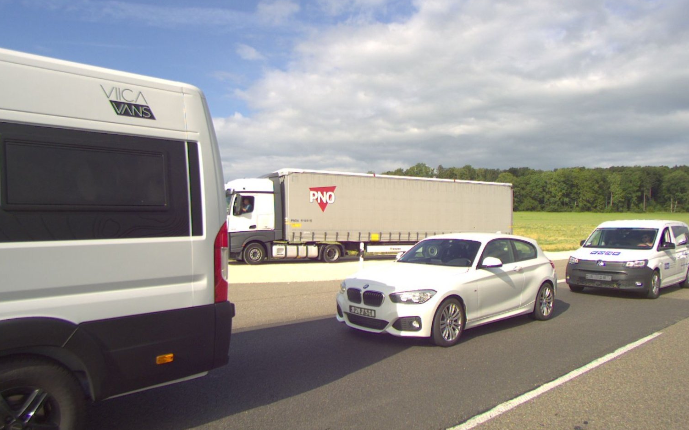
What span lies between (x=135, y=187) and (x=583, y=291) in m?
10.9

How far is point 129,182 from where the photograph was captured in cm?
304

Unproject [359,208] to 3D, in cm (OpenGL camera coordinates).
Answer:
(70, 28, -2158)

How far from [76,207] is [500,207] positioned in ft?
82.3

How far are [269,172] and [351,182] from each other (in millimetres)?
3891

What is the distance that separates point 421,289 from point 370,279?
0.79 metres

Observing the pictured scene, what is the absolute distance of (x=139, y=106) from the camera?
2.97 metres

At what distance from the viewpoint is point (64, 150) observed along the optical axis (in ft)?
9.00

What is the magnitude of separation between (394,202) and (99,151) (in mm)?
20003

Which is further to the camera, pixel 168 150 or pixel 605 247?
pixel 605 247

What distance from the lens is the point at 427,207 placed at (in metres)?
23.4

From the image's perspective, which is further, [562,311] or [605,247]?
[605,247]

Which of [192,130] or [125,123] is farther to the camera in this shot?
[192,130]

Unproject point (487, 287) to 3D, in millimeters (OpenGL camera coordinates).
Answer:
(1982, -972, -6323)

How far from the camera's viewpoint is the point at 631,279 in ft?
32.6

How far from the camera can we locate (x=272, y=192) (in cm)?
1972

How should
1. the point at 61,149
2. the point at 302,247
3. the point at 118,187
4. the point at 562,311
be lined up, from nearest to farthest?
the point at 61,149 < the point at 118,187 < the point at 562,311 < the point at 302,247

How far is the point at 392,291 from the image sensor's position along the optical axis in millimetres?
5719

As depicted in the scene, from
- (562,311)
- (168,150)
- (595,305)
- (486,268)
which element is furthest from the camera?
(595,305)

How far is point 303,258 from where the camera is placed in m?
22.5

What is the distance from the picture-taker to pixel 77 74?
286 cm

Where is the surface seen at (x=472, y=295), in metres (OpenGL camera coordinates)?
(1.72, -1.04, -6.09)

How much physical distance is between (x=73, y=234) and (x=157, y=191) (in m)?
0.61
